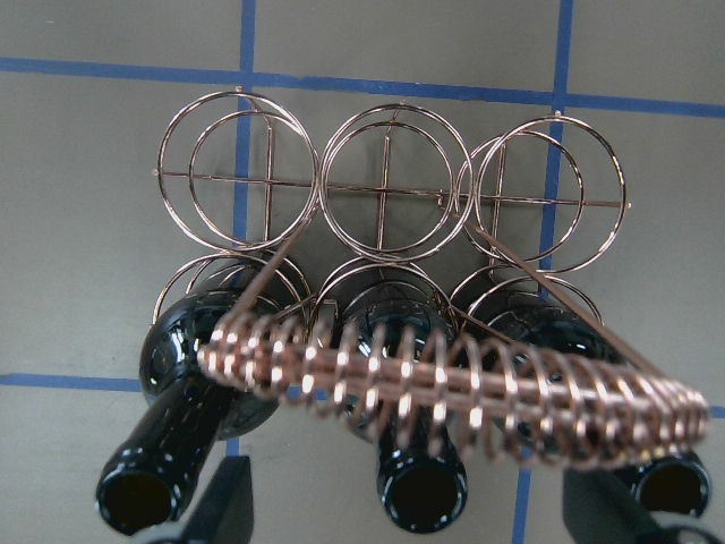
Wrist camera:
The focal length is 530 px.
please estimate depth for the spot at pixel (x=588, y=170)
Estimated at 40.2 cm.
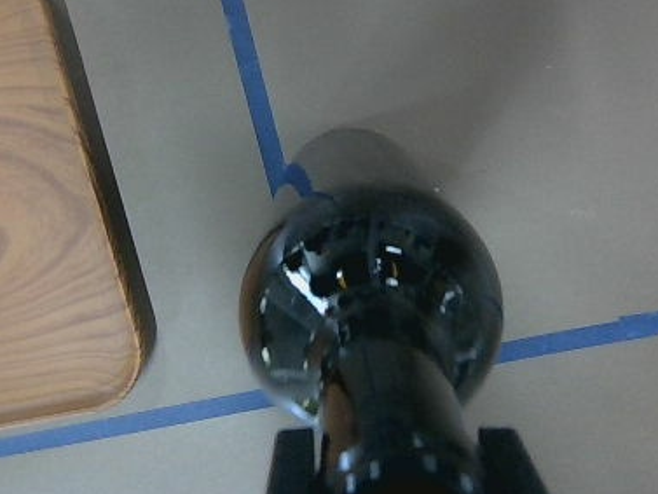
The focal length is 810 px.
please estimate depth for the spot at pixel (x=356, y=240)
Estimated at 20.9 cm.
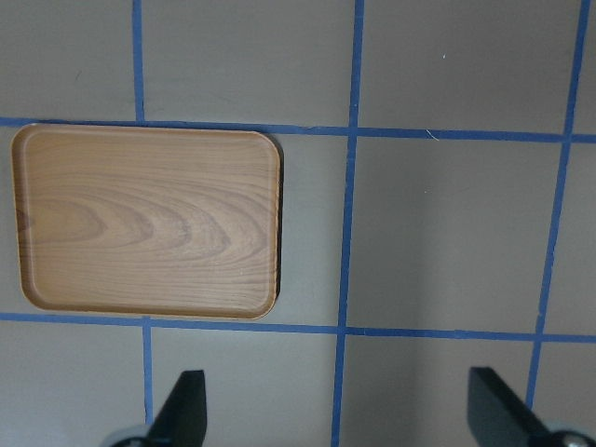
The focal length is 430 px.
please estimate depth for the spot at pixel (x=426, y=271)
Estimated at 51.8 cm.
